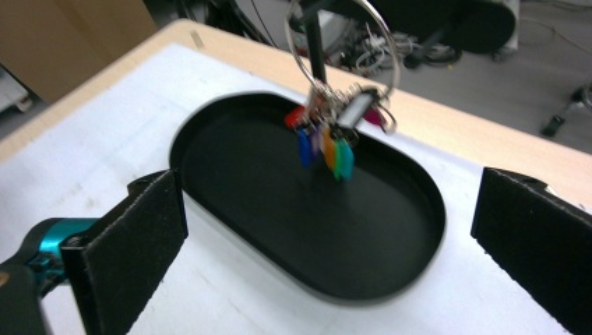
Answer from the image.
Could you check which is nearer to the camera, pixel (210, 78) or the black tray located at (390, 272)?
black tray located at (390, 272)

Quick sanity check: pixel (506, 97) more than 3 m out from the camera? Yes or no?
no

How far away does pixel (388, 233) sit from the point where this was shot (meters)? Number only.
0.275

what's the real distance the black tray located at (390, 272) to pixel (312, 115)
[meters] Number only.
0.149

Now find how far pixel (423, 95) is from pixel (506, 97). [meters] Number only.
0.306

